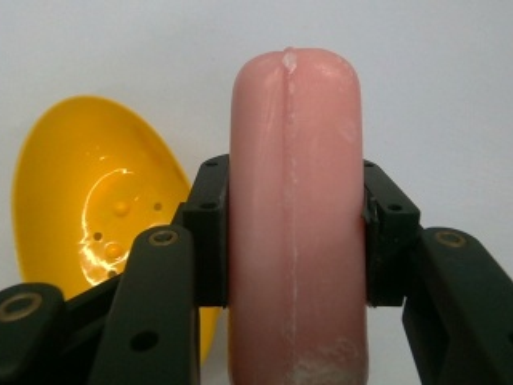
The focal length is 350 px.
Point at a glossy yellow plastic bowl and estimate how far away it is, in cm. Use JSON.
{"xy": [96, 217], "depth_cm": 16.6}
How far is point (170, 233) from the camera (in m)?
0.078
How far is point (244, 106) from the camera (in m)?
0.083
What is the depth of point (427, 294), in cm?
7.3
